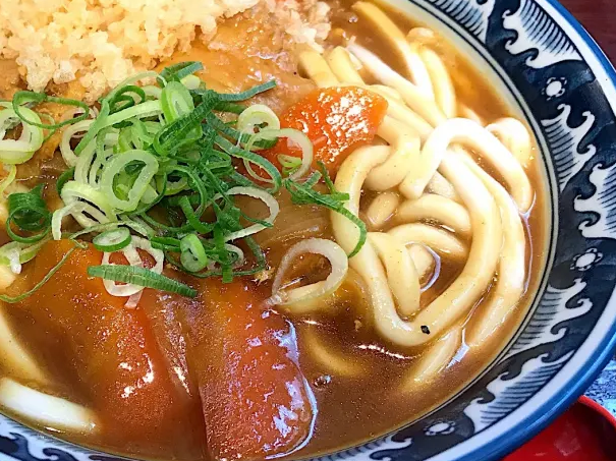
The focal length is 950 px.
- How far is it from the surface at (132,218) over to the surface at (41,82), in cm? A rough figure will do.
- Around 5 cm.
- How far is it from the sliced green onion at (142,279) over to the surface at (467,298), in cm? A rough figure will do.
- Around 8 cm.
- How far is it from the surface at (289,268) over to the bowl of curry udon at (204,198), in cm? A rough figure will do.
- Around 3 cm.
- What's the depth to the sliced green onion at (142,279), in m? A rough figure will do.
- The depth is 0.21 m.
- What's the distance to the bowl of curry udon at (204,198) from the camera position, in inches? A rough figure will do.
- About 9 in from the camera.
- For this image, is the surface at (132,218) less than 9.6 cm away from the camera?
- Nope.
